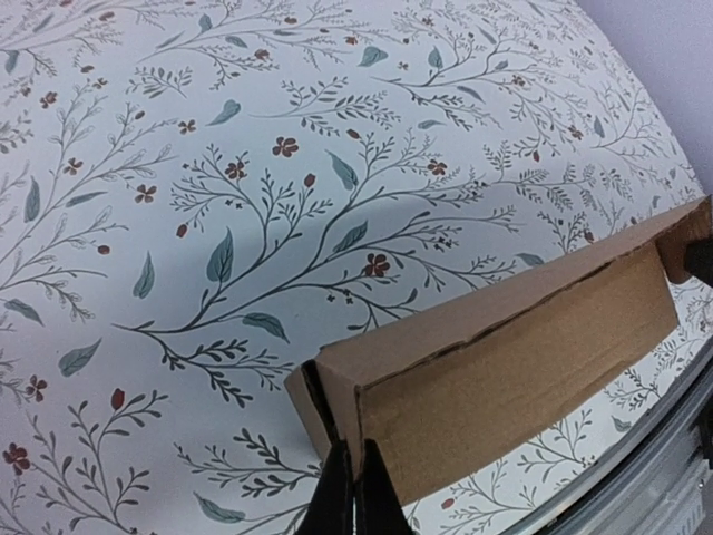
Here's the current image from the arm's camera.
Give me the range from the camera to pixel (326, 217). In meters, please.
0.224 m
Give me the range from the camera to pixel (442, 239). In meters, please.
0.237 m
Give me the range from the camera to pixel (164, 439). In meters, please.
0.164 m
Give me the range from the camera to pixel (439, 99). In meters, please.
0.280 m
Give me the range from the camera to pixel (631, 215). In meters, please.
0.298 m
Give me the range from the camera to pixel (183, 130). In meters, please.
0.223 m
